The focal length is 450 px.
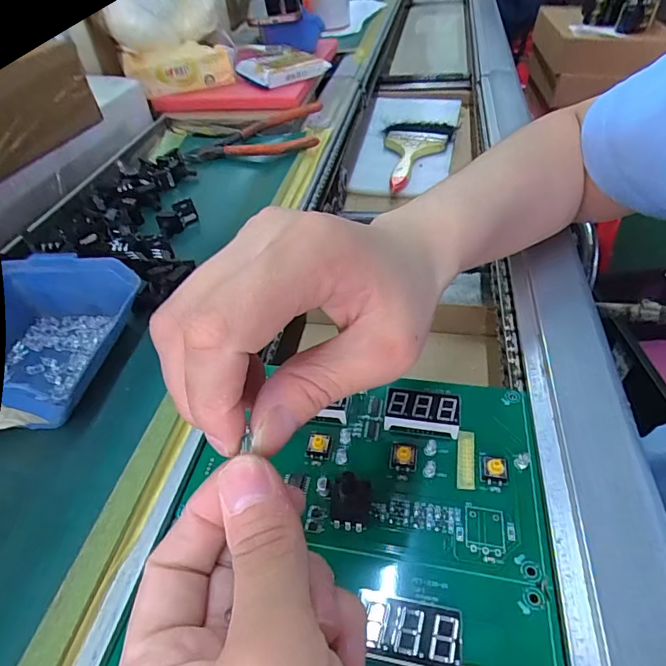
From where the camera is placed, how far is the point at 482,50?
205.8 centimetres

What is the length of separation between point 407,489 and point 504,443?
0.185 ft

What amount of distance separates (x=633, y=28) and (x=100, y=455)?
1.334 metres

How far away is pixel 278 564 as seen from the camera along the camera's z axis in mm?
110

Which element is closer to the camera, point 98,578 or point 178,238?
point 98,578

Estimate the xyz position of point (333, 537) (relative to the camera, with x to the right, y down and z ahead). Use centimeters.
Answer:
(0.0, 9.2, 20.1)

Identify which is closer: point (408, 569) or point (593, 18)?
point (408, 569)

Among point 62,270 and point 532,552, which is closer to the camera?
point 532,552

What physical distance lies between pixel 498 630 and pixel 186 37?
70.3 cm

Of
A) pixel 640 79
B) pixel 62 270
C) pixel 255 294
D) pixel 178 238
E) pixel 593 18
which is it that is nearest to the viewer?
pixel 255 294

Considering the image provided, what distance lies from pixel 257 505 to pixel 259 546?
1.1 centimetres

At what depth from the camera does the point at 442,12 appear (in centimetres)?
185.2

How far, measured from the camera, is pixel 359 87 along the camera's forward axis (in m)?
0.668

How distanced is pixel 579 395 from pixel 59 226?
16.02 inches

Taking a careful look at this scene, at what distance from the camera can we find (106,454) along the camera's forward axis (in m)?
0.232

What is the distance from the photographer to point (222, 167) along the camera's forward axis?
1.588 feet

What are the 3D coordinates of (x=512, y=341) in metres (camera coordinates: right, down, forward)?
(0.113, 0.005, 0.283)

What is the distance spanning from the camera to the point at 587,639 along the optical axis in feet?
0.536

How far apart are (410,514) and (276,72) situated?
1.912 ft

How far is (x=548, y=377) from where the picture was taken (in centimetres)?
24.8

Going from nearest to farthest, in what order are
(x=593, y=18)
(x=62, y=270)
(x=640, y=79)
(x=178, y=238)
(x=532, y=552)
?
(x=532, y=552), (x=640, y=79), (x=62, y=270), (x=178, y=238), (x=593, y=18)

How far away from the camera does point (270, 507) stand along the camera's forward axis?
0.123 metres

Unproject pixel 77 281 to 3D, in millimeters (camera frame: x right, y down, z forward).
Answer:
(-167, -34, 293)
